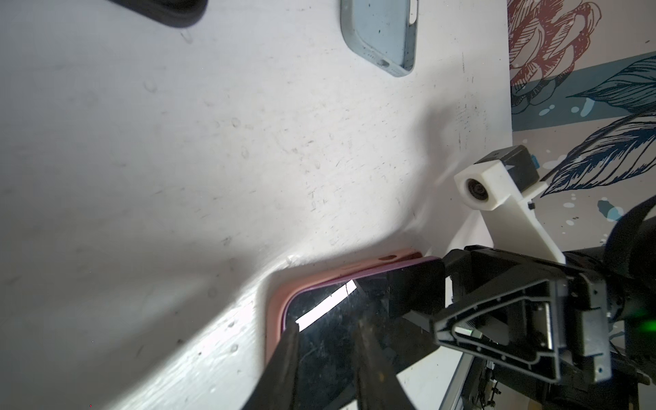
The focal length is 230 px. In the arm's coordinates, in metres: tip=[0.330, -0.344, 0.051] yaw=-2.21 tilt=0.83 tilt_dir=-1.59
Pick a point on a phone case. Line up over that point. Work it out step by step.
Phone case: at (275, 319)
Going straight down, the gripper lands at: (287, 308)
Offset right in the picture ≈ -0.004 m
Offset up in the picture ≈ -0.004 m
Picture right, in the arm's axes = (cos(yaw), sin(yaw)) = (cos(-2.21), sin(-2.21)) = (-0.597, -0.803)
Picture up, in the arm's axes = (-sin(yaw), cos(yaw)) = (0.803, -0.597)
Move = offset right × picture right + offset up × picture up = -0.004 × (-0.597, -0.803) + (-0.004) × (0.803, -0.597) = (-0.001, 0.006) m
Goal = tip + move = (0.330, -0.344) + (-0.001, 0.006) = (0.329, -0.338) m
Distance to move = √((-0.001)² + 0.006²) = 0.006 m
Lined up already (within 0.02 m)? 0.006 < 0.02, so yes
